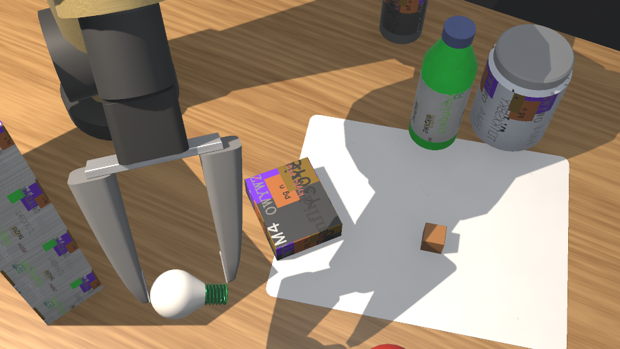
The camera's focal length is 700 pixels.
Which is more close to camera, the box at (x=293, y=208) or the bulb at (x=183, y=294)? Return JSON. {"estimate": "bulb"}
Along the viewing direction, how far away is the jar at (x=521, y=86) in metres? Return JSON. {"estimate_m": 0.684}
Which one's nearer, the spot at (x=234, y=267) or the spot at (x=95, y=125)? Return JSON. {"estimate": "spot at (x=234, y=267)"}
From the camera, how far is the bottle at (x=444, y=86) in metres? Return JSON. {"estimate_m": 0.682}
